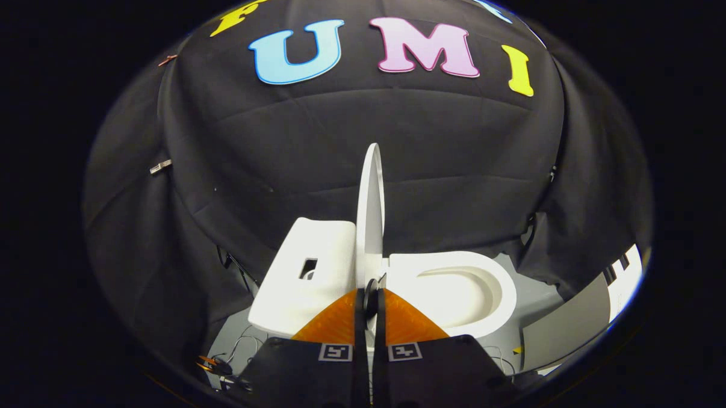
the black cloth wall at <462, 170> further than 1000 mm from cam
no

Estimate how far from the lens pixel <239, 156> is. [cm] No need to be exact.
It's about 63 cm away.

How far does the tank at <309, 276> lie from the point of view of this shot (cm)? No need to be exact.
I'd estimate 39 cm.

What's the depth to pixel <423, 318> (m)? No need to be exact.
It's roughly 0.09 m from the lens.

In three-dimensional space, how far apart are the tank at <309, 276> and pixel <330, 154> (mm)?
About 463 mm, straight-line.

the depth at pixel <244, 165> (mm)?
Roughly 651 mm.

